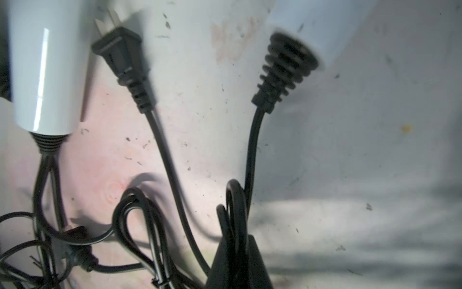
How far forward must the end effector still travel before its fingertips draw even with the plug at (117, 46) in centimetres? 5.1
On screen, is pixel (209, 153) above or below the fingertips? above
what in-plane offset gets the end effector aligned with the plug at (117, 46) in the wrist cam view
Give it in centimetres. 7.1 left and 9.6 up
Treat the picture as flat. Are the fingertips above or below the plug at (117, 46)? below
